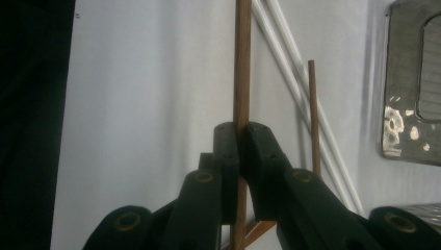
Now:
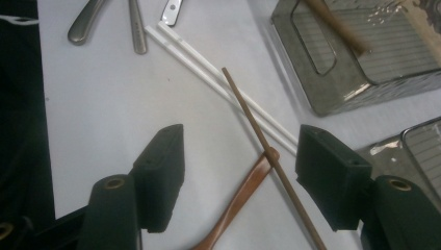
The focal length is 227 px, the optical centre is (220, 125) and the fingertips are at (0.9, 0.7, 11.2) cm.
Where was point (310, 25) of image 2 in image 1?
out of view
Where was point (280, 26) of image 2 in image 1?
[396, 24]
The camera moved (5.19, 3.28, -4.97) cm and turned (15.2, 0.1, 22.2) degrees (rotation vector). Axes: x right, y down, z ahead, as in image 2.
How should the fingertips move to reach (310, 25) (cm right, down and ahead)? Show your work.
Same point in image 1: out of view, so can't triangulate
Depth ~ 23.0 cm
Right of the camera = (x - centre x) * depth / focal length = (310 - 220) * 23.0 / 227 = 9.1 cm
Down from the camera = (y - centre y) * depth / focal length = (25 - 125) * 23.0 / 227 = -10.1 cm
From the fingertips = (right, down, depth) - fingertips = (9.1, -10.1, 23.0) - (0.9, 0.7, 11.2) = (8.2, -10.8, 11.8) cm
Between the fingers? no
